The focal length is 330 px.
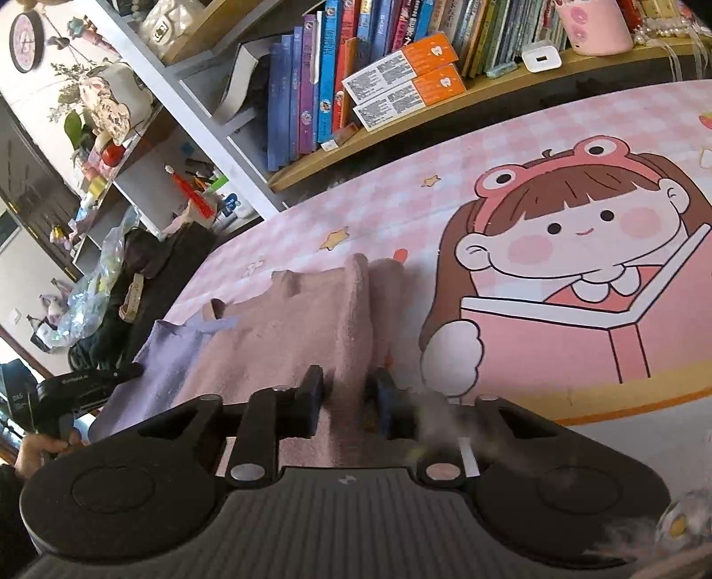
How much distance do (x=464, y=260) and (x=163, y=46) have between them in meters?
0.532

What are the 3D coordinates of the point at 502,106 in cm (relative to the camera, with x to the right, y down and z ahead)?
(20.4, -24.5, 34.3)

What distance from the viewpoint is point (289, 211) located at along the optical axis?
503 millimetres

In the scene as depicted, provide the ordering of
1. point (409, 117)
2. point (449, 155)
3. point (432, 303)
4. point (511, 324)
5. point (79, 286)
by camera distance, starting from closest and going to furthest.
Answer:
point (511, 324)
point (432, 303)
point (449, 155)
point (409, 117)
point (79, 286)

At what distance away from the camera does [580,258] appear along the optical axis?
149 mm

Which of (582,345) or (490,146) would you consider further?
(490,146)

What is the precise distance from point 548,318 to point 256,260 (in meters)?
0.376

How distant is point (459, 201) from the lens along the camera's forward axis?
0.255 meters

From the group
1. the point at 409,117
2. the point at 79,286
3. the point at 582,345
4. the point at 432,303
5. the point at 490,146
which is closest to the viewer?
the point at 582,345

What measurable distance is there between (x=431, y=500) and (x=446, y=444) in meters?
0.020

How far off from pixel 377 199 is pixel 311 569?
34.5 cm

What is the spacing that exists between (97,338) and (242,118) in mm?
495

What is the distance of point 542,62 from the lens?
0.810 feet

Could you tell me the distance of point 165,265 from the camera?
601 millimetres

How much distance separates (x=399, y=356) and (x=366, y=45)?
16.74 inches

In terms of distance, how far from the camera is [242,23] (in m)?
0.399

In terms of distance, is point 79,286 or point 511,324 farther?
point 79,286

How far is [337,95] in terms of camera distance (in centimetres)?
43.9

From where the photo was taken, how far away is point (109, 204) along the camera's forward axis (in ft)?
2.927

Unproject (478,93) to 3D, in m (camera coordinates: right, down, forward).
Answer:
(0.159, -0.241, 0.318)

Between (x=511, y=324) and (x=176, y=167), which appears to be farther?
(x=176, y=167)

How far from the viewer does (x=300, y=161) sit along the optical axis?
0.527 metres

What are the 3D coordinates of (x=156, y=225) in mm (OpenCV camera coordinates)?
(-503, -192, 779)
